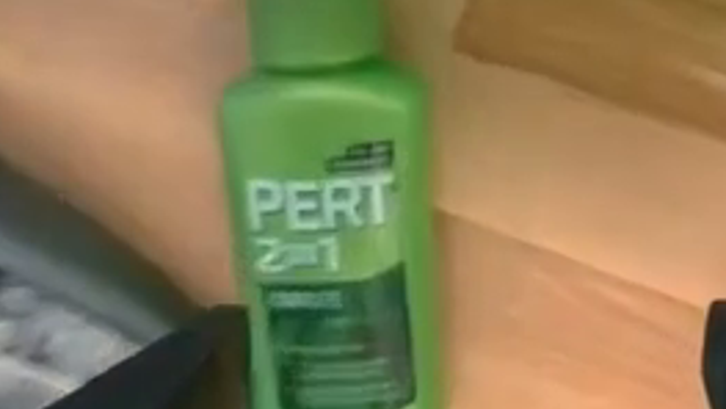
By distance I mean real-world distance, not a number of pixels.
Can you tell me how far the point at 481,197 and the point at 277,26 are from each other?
0.052 metres

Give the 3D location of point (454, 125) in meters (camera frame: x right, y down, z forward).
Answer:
(0.017, -0.015, 0.169)

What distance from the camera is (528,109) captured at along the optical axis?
0.541 ft

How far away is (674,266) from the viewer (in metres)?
0.169

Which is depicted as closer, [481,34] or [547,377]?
[481,34]

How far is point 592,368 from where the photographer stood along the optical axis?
18.1cm

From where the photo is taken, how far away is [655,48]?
0.156 metres

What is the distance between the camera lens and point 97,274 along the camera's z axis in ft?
0.560

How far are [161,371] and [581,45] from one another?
103 millimetres

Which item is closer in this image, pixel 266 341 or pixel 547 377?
pixel 266 341

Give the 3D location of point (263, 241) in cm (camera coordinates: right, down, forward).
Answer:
(-1.6, 0.6, 15.3)

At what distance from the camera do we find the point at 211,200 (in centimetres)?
18.5

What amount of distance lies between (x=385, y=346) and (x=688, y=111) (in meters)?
0.069

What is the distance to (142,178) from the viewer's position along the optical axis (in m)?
0.187

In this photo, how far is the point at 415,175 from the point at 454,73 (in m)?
0.024

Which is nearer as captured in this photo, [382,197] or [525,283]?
[382,197]

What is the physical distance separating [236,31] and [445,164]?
0.154 feet

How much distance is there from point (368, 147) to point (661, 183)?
5.7 centimetres

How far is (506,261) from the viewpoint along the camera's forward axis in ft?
0.579

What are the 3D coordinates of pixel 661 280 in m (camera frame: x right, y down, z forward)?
(0.058, 0.015, 0.171)

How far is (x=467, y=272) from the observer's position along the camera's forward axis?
7.06 inches
